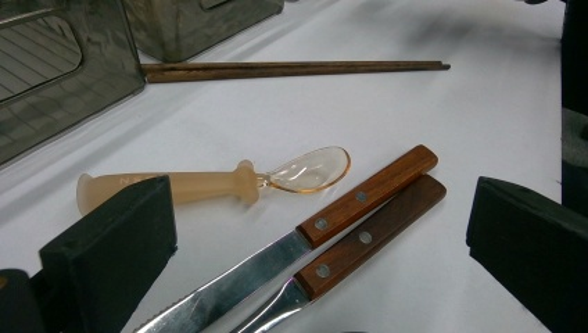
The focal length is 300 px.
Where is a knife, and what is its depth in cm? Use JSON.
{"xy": [341, 260], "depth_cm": 13.2}
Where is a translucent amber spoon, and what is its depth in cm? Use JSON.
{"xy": [312, 171], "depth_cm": 17.4}
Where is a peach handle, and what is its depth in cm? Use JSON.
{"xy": [197, 186], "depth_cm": 14.6}
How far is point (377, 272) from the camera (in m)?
0.141
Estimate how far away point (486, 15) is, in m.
0.372
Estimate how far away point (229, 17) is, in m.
0.246
